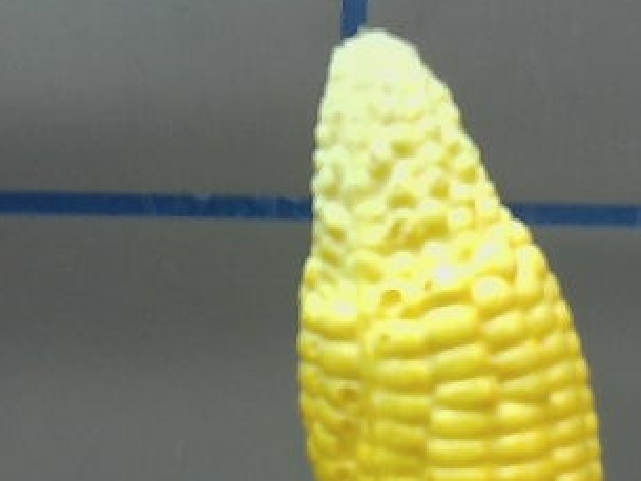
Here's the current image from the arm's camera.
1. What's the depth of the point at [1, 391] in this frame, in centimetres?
42.0
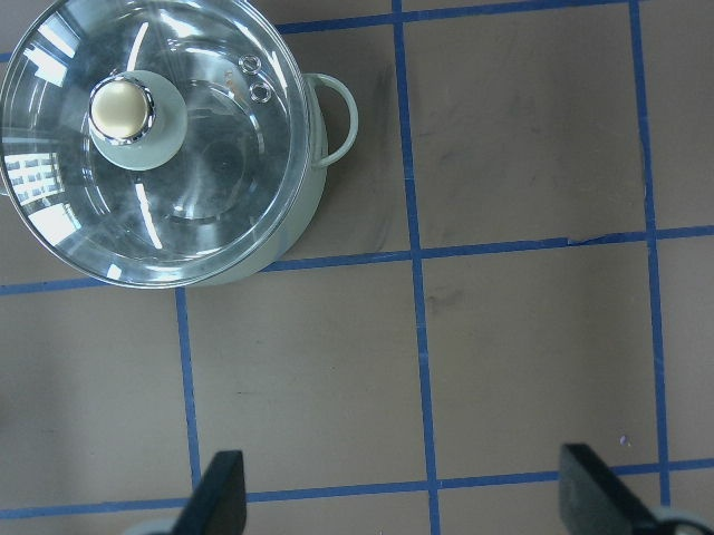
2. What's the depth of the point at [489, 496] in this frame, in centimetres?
53.0
